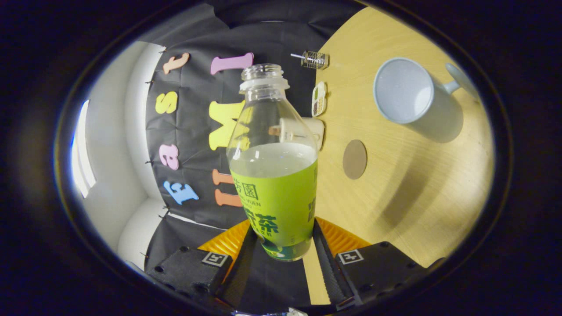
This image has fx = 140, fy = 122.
If you stretched a string from the point at x=351, y=128 straight to the point at x=338, y=139, how long would it be? Round it. Tell me briefly.
About 10 centimeters apart.

Guess how far the point at x=245, y=64 is from the lens. Round it. Tell me briefly.
About 61 centimeters from the camera.

The point at x=338, y=139: how much farther than the point at x=260, y=160? Round it. Tell me briefly.
40 centimeters, approximately.

Figure out whether the point at x=398, y=194 or the point at x=351, y=128 is nearer the camera. Tell me briefly.
Closer: the point at x=398, y=194

Work out which of the point at x=311, y=96 and the point at x=185, y=222 is closer to the camera. Tell me briefly.
the point at x=311, y=96

Work out how far the point at x=185, y=222 is from the point at x=245, y=64. Round it. Tell me briefly.
I get 152 centimeters.

